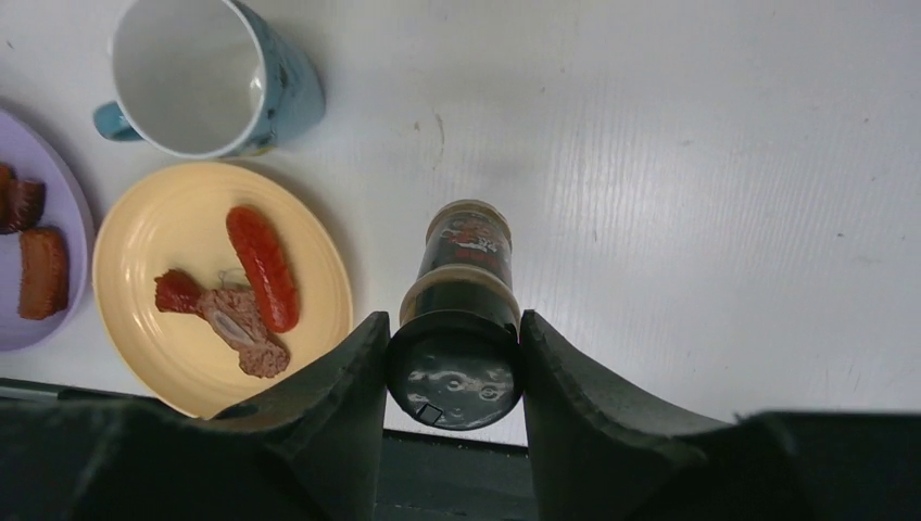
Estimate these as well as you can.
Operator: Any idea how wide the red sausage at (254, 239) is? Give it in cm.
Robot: 2.7 cm
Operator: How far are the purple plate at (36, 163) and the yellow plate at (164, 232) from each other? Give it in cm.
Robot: 11.1 cm
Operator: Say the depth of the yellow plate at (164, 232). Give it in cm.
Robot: 34.9 cm
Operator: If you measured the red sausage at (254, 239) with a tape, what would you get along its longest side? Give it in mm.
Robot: 92 mm
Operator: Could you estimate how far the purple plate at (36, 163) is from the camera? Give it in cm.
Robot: 35.0 cm
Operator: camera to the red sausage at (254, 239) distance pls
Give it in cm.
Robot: 32.1 cm
